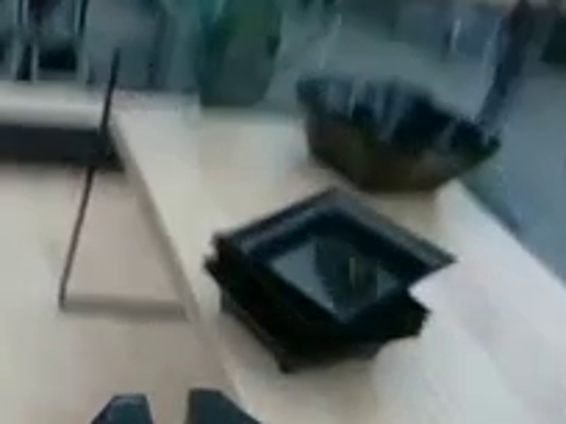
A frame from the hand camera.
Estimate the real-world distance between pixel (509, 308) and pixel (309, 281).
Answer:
around 127 millimeters
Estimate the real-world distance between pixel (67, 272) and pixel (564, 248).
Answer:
around 2767 millimeters
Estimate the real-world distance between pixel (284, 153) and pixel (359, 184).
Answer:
around 48 millimeters
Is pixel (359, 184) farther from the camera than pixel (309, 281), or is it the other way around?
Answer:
pixel (359, 184)
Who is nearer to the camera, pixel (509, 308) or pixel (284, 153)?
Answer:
pixel (509, 308)
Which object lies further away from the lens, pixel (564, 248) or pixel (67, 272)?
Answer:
pixel (564, 248)
